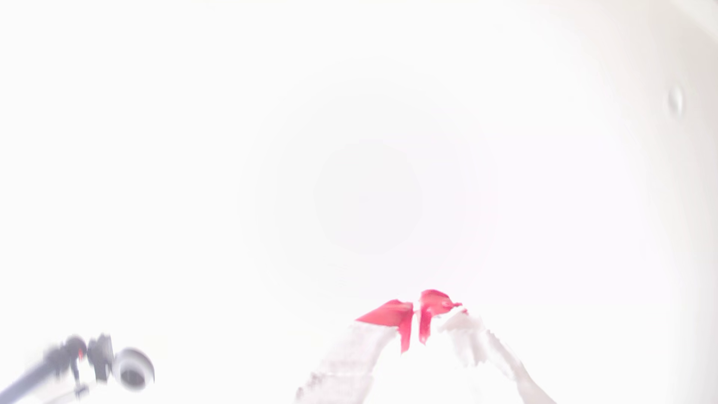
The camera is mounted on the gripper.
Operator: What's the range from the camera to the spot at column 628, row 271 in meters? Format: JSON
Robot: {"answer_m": 0.272}
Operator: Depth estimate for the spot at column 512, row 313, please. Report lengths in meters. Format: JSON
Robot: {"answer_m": 0.270}
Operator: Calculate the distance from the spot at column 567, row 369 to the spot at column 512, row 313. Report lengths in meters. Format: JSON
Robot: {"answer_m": 0.064}
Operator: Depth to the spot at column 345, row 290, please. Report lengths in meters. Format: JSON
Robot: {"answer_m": 0.252}
